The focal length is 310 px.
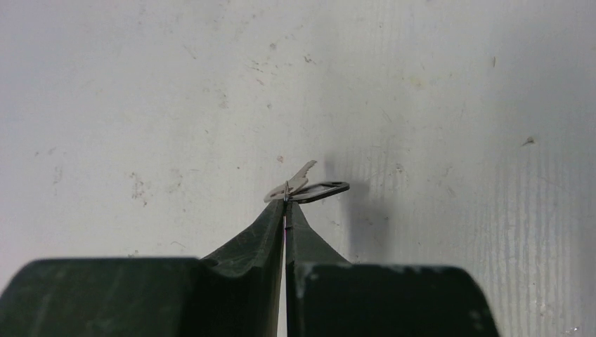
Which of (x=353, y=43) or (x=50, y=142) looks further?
(x=50, y=142)

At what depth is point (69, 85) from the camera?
358 millimetres

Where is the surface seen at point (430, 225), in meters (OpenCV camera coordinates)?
(0.083, 0.033, 0.187)

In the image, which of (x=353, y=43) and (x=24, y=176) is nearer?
(x=353, y=43)

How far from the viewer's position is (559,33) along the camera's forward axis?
0.165 meters

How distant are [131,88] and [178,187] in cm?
12.3

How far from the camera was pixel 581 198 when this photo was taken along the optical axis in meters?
0.157

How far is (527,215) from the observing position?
0.546ft

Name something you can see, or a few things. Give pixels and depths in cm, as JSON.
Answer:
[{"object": "white tabletop", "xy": [140, 105], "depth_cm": 30.4}]

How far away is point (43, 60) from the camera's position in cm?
38.6

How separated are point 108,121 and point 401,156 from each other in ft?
0.992

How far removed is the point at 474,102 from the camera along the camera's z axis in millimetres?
180

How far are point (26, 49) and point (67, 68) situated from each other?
0.350 ft

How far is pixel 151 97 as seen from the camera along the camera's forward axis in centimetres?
29.8

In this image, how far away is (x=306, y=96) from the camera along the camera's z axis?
0.227 m

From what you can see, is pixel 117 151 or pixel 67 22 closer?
pixel 117 151

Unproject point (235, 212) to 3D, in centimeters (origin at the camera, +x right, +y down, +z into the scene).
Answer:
(-4.9, 3.3, 24.8)
